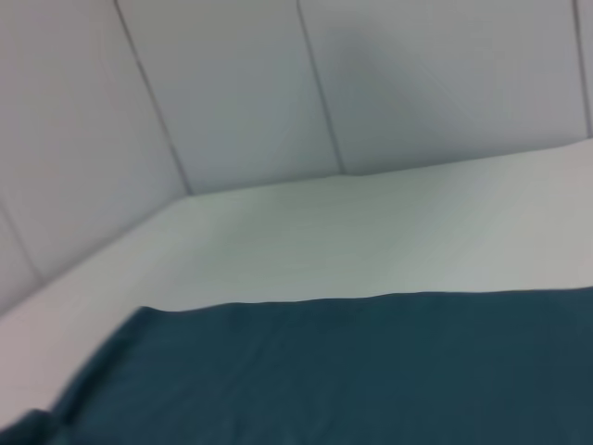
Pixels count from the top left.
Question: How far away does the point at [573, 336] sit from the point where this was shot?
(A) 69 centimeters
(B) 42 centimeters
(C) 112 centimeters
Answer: B

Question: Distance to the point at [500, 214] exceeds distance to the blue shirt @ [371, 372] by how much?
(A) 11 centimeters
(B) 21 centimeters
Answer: B

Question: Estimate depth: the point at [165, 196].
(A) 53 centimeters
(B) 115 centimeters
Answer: B

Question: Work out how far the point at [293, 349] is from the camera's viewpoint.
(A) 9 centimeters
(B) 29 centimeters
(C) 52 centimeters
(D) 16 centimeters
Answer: C

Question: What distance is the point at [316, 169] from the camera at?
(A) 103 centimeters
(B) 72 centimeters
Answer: A

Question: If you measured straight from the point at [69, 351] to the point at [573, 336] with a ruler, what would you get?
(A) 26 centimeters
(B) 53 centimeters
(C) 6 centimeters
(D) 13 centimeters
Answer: B

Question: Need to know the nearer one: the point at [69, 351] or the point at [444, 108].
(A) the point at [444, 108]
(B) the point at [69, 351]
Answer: B

